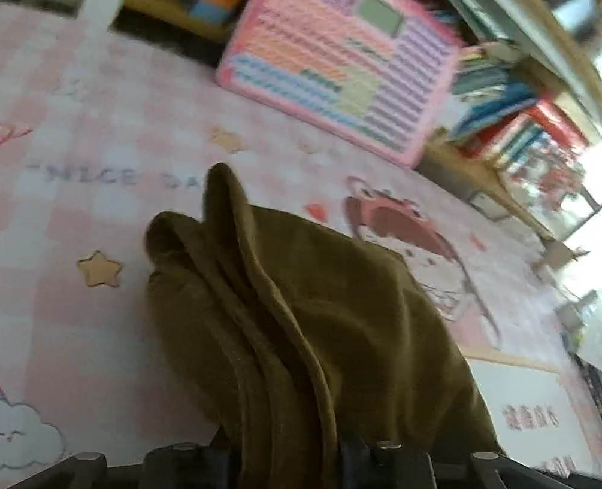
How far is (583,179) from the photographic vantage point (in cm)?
79.3

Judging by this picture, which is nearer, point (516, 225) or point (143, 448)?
point (143, 448)

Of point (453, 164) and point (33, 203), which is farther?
point (453, 164)

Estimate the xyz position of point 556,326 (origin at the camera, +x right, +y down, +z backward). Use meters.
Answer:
(0.407, 0.116, -0.620)

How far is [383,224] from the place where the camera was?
1.468ft

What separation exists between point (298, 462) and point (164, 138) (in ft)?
0.927

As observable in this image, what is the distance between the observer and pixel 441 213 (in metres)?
0.583

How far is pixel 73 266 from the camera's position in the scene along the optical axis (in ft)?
0.682

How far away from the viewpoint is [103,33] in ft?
1.313

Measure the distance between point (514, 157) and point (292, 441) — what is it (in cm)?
82.6

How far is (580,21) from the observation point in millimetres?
494

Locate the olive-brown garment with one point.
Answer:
[289, 324]

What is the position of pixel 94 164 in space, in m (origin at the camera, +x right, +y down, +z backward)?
(-0.133, -0.056, -0.267)

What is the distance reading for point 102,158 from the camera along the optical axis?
27.5 centimetres

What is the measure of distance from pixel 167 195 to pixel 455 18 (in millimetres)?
495

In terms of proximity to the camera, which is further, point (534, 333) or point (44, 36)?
point (534, 333)

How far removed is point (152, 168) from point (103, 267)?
0.334 ft

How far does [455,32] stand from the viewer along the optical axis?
57.7cm
